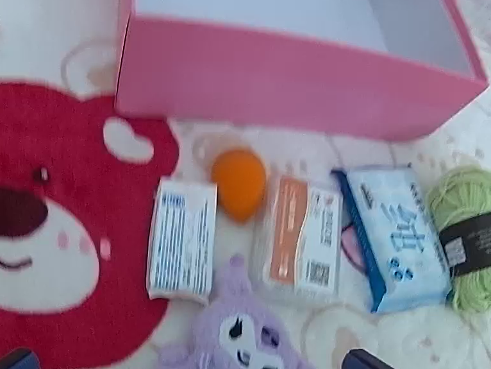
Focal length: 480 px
The blue tissue pack is the destination. Which way should the white-blue packet at pixel (183, 244) be pushed: left or right?
Answer: Right
Moving the blue tissue pack horizontally to reach the orange-white packet at pixel (302, 246): right or left?
Answer: Left
Keeping the blue tissue pack where it is, which way must the orange sponge be moved to reach it, right or left?
Answer: Right
vertically in the picture, does the orange-white packet at pixel (302, 246) go down or up to reach the orange sponge?
Answer: Up
Would a person carrying the blue tissue pack over to the purple plush have to move it toward the right or the left side of the photo?
Answer: Left
